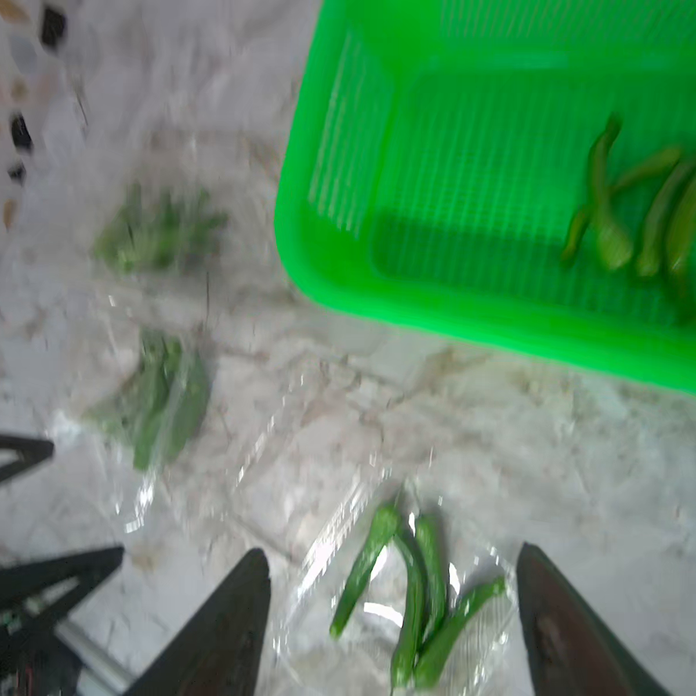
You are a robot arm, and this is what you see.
The lateral shift required before the jaws line up with the small green pepper at x=387, y=520 is 0.3in left.
The lateral shift required before the jaws line up with the green basket at x=457, y=105 is 2.1in right.
In this image, the depth of the green basket at x=457, y=105 is roughly 13.5in.
For the fingertips to be even with the small green pepper at x=387, y=520, the arm must advance 6.2in.
